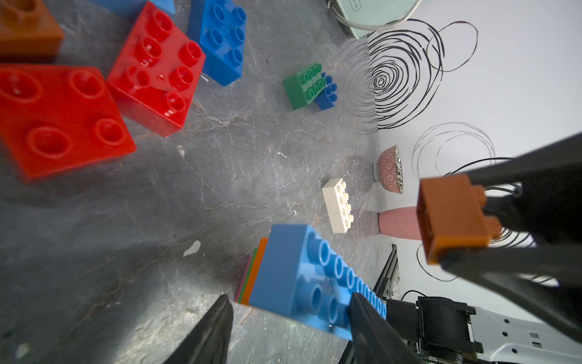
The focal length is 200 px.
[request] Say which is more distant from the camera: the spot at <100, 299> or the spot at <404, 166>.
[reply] the spot at <404, 166>
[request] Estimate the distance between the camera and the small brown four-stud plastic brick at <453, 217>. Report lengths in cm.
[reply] approximately 8.9 centimetres
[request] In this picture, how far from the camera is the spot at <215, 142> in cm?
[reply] approximately 14.0 centimetres
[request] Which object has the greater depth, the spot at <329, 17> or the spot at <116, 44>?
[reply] the spot at <329, 17>
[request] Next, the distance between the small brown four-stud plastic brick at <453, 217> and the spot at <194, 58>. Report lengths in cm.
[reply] approximately 14.5 centimetres
